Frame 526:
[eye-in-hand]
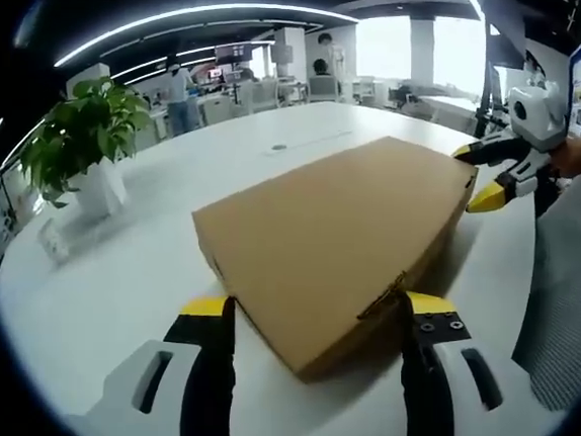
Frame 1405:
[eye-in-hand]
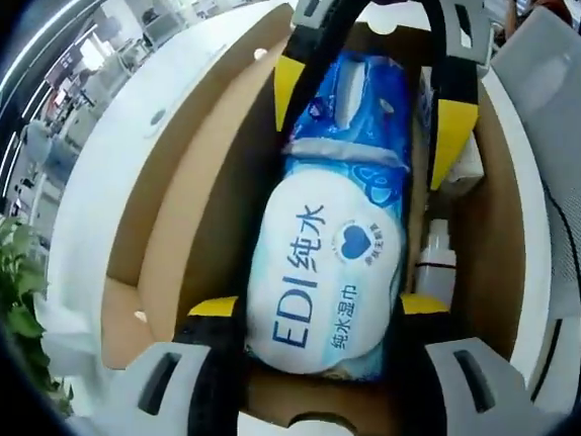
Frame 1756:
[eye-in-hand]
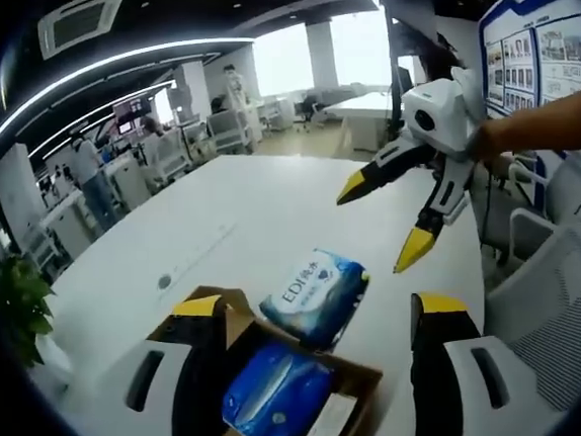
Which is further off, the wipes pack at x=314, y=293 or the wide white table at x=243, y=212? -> the wide white table
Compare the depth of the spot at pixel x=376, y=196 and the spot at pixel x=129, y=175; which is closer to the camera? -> the spot at pixel x=376, y=196
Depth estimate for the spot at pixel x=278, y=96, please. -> approx. 455.3 centimeters
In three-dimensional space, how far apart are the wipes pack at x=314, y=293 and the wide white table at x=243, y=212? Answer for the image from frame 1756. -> approx. 37.7 centimeters
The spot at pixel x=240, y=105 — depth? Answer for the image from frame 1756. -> approx. 291.5 centimeters
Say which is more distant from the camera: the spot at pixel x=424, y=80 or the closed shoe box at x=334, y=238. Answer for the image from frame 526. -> the spot at pixel x=424, y=80
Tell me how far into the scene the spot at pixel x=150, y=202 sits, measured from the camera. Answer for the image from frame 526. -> approx. 38.9 centimeters
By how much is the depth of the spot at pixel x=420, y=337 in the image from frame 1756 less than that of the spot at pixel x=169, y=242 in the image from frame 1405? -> 6.1 centimeters
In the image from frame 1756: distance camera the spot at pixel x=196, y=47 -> approx. 375.6 centimeters
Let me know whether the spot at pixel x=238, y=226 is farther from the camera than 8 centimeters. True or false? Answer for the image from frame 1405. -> true
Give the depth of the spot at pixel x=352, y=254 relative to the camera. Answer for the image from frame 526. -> approx. 12.7 centimeters
